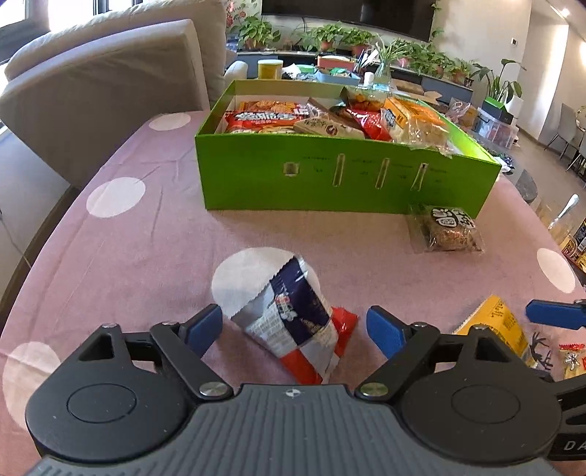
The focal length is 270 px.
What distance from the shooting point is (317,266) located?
0.196 meters

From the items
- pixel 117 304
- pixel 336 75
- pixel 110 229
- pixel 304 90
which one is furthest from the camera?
pixel 336 75

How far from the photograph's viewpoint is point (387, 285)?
18.6 centimetres

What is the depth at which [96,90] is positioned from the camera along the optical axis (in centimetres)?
37.6

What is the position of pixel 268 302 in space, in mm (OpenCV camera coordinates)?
(-13, 29, 138)

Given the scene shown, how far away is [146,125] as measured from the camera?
37.5cm

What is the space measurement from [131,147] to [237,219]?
0.234m

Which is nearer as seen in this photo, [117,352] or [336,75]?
[117,352]

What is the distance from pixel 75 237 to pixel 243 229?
0.541 feet

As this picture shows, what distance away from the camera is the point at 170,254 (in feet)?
0.636

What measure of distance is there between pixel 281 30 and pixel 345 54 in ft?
2.009

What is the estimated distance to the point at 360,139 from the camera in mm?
193

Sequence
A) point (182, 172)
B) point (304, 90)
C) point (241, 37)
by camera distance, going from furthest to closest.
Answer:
1. point (241, 37)
2. point (304, 90)
3. point (182, 172)

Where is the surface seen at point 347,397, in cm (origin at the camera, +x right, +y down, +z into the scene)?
(1.2, 3.4, 5.4)

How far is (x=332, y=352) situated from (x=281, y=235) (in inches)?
4.26

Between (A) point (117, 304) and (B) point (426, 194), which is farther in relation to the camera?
(B) point (426, 194)

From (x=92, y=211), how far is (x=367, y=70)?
1390 millimetres

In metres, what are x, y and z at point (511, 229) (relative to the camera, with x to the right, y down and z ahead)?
(0.256, -0.019, 0.247)

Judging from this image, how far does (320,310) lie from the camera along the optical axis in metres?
0.125

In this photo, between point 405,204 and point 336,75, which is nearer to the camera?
point 405,204

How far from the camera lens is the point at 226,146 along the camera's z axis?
0.626 feet

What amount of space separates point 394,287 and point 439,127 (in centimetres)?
14.0

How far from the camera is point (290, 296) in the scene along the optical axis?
126 mm
